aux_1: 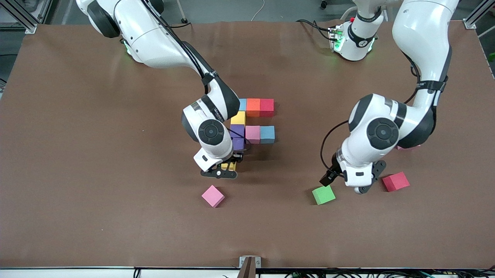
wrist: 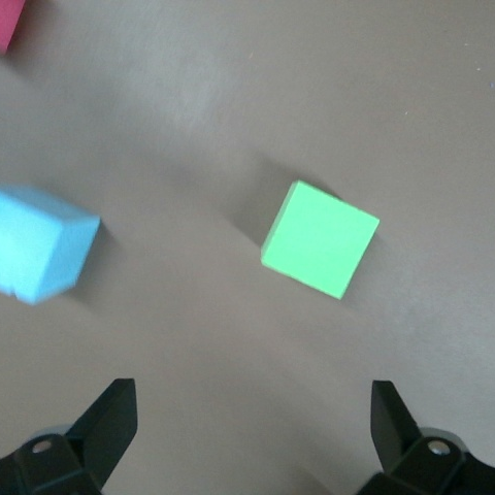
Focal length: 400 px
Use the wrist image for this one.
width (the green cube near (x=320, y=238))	2.5 inches
